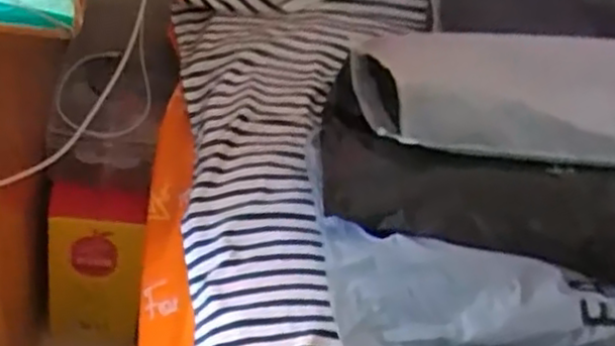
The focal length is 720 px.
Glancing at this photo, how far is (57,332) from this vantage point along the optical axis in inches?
40.41

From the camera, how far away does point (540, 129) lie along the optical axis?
82.1 centimetres

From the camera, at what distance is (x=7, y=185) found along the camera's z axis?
2.195 feet

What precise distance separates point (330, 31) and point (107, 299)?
50.5 cm

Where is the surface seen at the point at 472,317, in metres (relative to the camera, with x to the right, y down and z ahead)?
(0.152, 0.141, 0.738)

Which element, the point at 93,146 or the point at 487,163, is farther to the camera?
the point at 93,146

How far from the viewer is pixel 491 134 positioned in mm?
807

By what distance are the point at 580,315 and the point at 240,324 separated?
1.043 ft

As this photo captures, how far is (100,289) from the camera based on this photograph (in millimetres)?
1025

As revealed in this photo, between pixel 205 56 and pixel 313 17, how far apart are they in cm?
19.1

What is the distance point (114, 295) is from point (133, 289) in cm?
3.2

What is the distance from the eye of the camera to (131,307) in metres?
1.034

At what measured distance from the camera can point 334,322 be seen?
726 mm

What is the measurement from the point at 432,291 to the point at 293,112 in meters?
0.311

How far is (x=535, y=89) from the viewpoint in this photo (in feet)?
2.811

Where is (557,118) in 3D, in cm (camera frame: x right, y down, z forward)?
(24.9, -5.3, 83.3)

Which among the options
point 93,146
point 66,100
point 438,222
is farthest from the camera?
point 66,100

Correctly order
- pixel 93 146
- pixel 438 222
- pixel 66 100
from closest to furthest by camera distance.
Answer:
pixel 438 222
pixel 93 146
pixel 66 100

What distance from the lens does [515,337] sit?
2.435ft

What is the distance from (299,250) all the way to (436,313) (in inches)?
5.83

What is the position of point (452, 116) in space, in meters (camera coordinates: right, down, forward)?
(0.142, -0.056, 0.802)
